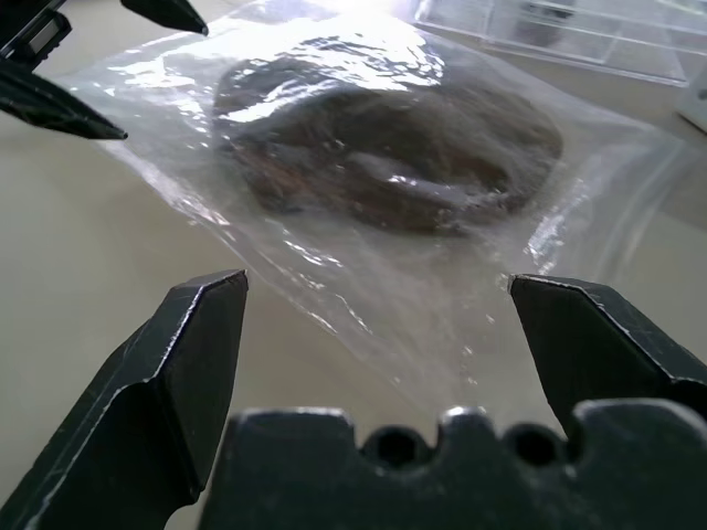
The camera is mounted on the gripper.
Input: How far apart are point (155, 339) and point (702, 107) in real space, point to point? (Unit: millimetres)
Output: 377 mm
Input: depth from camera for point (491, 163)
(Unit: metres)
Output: 0.262 m
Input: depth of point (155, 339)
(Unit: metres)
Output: 0.064 m
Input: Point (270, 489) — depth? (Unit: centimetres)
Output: 4.3 cm
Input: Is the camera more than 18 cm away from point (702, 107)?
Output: Yep
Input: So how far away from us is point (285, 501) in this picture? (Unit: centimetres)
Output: 4.2 cm
